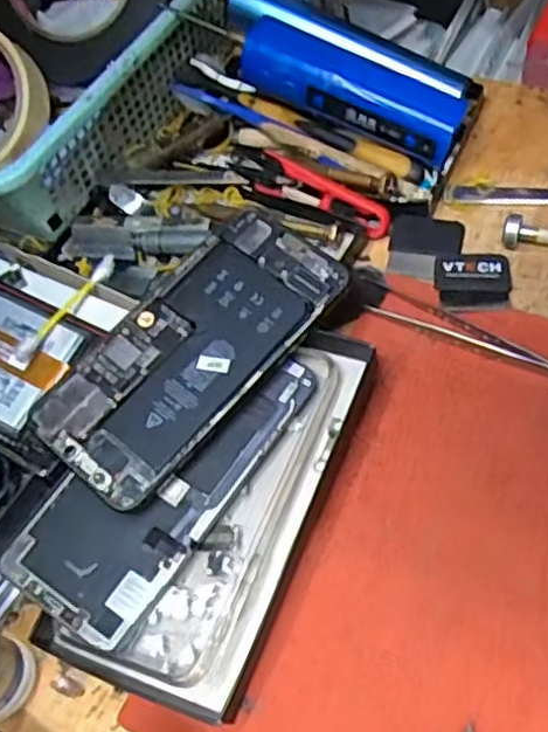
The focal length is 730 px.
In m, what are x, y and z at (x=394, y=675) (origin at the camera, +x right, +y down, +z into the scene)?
(0.048, 0.123, 0.281)

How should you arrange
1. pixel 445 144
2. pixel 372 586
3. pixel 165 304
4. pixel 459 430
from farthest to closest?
1. pixel 445 144
2. pixel 165 304
3. pixel 459 430
4. pixel 372 586

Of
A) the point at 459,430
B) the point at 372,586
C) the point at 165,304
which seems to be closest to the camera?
the point at 372,586

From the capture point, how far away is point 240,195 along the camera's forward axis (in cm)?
44.1

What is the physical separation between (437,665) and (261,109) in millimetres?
337

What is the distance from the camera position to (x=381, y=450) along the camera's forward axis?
33.9 centimetres

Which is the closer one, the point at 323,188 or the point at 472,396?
the point at 472,396

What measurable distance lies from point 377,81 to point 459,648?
30.6 centimetres

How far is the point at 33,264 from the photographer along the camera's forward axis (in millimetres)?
423

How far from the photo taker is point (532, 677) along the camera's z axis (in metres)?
0.27

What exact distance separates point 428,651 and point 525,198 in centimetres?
25.5

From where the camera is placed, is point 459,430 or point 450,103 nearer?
point 459,430

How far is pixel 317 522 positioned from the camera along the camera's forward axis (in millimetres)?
326

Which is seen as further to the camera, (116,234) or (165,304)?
(116,234)

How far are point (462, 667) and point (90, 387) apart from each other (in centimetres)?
20.8

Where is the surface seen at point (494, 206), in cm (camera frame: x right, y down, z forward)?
(12.4, -8.9, 40.7)

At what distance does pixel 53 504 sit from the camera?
33.9 centimetres

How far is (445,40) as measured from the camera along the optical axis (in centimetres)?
63.1

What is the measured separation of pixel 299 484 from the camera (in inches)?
12.83

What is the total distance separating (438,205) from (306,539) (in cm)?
21.0

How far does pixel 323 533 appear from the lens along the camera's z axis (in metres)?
0.32

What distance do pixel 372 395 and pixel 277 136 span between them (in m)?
0.19

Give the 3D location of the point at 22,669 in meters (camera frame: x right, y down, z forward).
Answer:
(-0.105, 0.128, 0.313)
